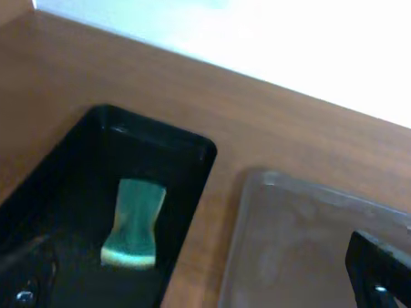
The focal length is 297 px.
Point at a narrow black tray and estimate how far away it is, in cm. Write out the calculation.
Location: (58, 207)
Opposite edges: (15, 190), (178, 251)
Span in pixels = sqrt((178 - 15)**2 + (251 - 190)**2) = 174 px
Physical span ~ 18.7 cm
Distance = focal length * physical span / span in pixels = 297 * 18.7 / 174 = 31.9 cm
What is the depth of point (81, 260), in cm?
31.0
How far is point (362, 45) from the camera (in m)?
0.51
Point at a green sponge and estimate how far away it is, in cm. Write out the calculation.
Location: (133, 225)
Opposite edges: (126, 267), (139, 180)
Span in pixels = sqrt((139 - 126)**2 + (267 - 180)**2) = 88 px
Physical span ~ 9.5 cm
Distance = focal length * physical span / span in pixels = 297 * 9.5 / 88 = 32.1 cm
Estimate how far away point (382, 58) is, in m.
0.51
